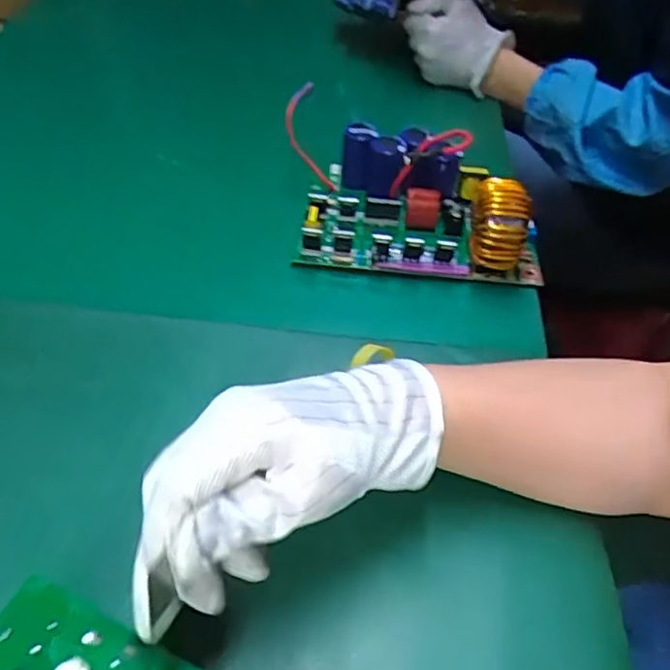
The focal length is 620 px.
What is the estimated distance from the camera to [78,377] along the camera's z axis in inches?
15.09

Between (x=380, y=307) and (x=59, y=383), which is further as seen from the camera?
(x=380, y=307)

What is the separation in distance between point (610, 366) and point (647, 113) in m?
0.342

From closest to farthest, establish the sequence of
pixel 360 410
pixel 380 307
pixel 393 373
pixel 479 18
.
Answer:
pixel 360 410 → pixel 393 373 → pixel 380 307 → pixel 479 18

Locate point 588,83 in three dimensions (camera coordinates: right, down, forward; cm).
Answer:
(25.4, -25.2, 61.9)

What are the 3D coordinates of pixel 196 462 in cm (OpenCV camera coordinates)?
(-5.3, 4.9, 23.6)

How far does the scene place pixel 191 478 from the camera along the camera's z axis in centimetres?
23.0

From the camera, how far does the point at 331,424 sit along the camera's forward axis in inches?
10.02

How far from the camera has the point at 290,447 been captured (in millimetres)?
243

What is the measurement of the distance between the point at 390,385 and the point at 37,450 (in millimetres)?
213

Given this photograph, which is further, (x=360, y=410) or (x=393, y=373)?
(x=393, y=373)

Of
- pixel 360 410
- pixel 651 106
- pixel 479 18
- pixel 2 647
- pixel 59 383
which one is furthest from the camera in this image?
pixel 479 18

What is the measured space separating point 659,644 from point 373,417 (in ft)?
0.873

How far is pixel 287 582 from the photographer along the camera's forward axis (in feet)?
1.042

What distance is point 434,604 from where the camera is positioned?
0.321 m

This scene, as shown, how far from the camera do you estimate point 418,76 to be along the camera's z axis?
0.700m

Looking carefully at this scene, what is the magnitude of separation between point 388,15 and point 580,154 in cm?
26.5

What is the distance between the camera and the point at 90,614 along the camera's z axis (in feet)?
0.792

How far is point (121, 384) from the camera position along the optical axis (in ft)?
1.242

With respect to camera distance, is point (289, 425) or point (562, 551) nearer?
point (289, 425)

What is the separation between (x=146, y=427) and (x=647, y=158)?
0.533 m

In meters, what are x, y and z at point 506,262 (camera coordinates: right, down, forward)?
(0.129, -0.054, 0.463)

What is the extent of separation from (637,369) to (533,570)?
13.5 cm
